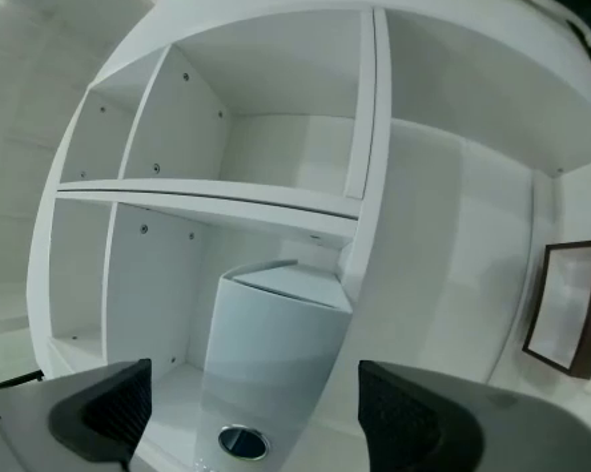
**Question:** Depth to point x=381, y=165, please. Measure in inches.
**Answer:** 6.6 in

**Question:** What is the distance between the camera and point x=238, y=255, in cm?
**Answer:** 43.6 cm

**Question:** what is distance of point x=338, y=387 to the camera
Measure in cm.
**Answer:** 37.4 cm

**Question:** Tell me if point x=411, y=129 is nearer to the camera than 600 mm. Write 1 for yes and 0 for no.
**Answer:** 1

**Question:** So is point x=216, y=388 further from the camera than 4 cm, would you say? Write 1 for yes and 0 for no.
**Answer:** 1

